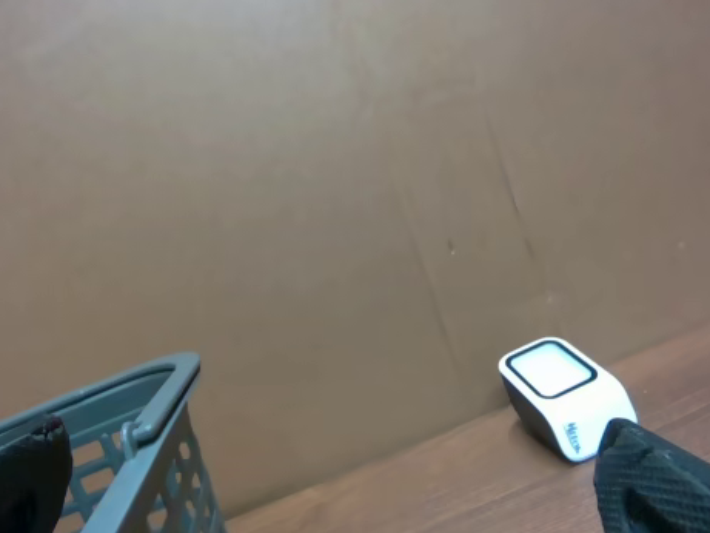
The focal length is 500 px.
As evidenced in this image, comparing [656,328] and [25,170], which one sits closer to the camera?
[25,170]

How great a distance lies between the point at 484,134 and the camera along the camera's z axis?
0.65m

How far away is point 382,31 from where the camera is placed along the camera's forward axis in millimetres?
624

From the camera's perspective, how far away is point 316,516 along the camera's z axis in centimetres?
59.0

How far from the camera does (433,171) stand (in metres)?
0.65

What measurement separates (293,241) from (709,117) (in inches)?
22.34

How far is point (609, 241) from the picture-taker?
684mm

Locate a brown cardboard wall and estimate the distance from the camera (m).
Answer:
[291,191], 0.634 m

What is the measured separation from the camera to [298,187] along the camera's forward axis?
24.98 inches

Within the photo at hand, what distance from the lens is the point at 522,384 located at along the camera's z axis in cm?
56.4

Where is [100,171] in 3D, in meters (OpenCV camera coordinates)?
(-0.322, -0.120, 0.613)

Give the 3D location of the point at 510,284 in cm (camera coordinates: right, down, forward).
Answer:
(20.5, 2.4, 67.8)

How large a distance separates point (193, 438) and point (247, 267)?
13.06 inches

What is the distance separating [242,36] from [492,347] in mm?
513

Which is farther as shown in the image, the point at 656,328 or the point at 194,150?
the point at 656,328

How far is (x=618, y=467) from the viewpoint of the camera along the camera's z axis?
0.276ft

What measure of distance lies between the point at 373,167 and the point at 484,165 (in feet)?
0.47

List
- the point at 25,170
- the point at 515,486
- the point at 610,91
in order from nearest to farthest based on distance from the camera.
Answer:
the point at 515,486 → the point at 25,170 → the point at 610,91
